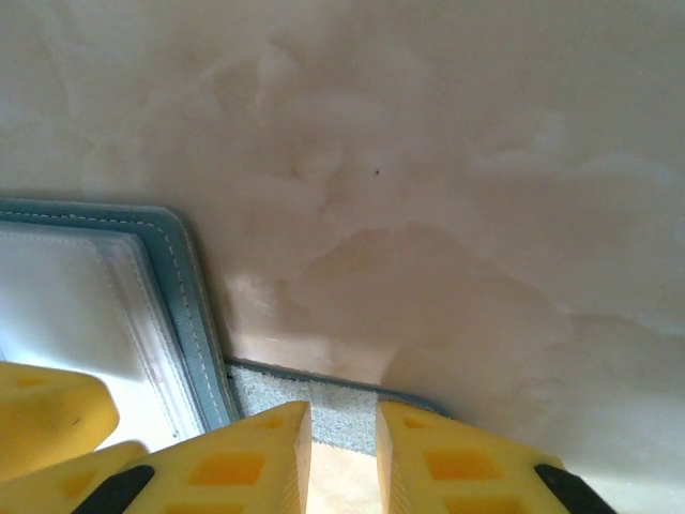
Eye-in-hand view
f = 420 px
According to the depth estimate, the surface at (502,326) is 7.3 centimeters from the camera.
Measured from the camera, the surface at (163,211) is 8.5 centimeters away.
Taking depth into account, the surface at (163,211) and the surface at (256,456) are 5.0 centimeters apart.
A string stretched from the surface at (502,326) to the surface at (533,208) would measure 2.2 centimeters.
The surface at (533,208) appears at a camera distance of 6.2 centimeters.
